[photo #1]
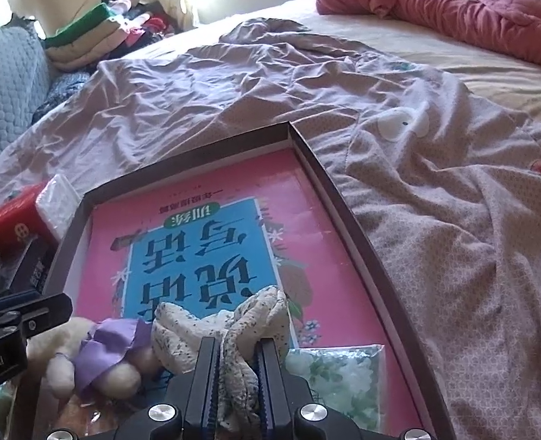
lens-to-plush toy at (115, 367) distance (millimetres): 135
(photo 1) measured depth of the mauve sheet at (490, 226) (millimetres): 193
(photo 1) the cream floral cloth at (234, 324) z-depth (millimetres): 121
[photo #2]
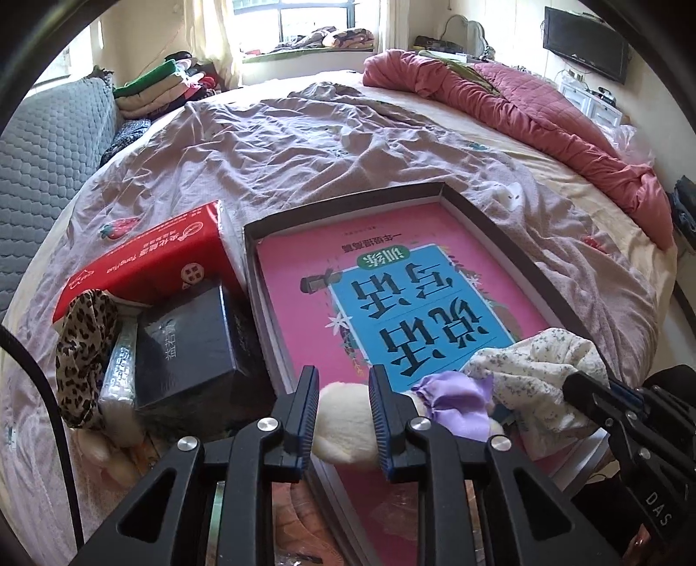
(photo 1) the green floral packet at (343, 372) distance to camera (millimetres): 126
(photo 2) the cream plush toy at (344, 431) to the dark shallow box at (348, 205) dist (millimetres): 211
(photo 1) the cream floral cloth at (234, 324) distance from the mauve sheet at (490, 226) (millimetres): 183
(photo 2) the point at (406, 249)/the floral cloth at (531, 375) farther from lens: point at (406, 249)
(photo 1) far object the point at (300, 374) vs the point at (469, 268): point at (469, 268)
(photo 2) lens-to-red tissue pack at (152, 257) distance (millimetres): 144
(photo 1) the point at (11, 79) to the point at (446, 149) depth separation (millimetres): 808
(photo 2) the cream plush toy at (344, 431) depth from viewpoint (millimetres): 113
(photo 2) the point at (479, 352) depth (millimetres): 143
